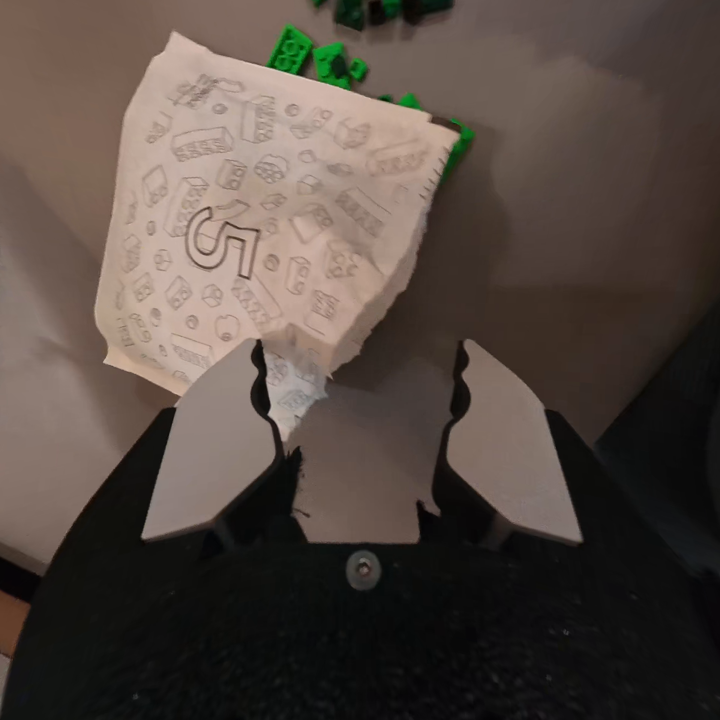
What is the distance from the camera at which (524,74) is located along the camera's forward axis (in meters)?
0.163

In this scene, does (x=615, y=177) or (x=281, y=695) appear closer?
(x=281, y=695)

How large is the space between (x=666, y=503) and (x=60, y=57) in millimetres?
432

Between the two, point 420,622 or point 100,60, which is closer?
point 420,622

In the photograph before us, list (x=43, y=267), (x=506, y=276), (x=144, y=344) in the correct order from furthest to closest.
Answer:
(x=43, y=267)
(x=506, y=276)
(x=144, y=344)

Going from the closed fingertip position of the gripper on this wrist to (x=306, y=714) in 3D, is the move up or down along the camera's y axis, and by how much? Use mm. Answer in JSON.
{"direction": "down", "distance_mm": 52}

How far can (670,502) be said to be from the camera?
16.4 cm

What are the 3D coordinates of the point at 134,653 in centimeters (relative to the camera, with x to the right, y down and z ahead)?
(-3.0, 4.0, 4.1)

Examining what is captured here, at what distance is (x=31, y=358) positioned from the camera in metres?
0.228

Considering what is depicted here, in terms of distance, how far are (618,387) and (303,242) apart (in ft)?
0.711

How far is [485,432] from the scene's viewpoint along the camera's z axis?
8.0 centimetres

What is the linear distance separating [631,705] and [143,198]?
22.4 cm

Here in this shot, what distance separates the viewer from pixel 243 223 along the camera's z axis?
13.7 centimetres

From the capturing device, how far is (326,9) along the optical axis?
16.3cm

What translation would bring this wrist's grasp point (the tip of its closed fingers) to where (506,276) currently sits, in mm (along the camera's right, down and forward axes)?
(91, -42, 45)

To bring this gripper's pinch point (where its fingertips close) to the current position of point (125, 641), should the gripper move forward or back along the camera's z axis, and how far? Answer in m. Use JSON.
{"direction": "back", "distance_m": 0.102}

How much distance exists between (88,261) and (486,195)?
0.264 metres

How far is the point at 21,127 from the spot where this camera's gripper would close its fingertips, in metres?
0.258

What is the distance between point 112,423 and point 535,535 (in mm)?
289

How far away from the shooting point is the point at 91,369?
226 millimetres

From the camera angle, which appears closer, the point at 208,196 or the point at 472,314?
the point at 208,196

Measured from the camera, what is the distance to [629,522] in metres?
0.060

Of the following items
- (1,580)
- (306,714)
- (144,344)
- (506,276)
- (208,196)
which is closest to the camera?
(306,714)

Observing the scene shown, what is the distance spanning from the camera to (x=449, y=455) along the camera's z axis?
7.4 cm

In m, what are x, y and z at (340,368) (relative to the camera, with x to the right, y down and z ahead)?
(-0.014, 0.006, 0.211)

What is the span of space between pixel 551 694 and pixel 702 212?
0.821ft

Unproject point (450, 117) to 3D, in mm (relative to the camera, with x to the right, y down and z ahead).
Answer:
(51, -137, 171)
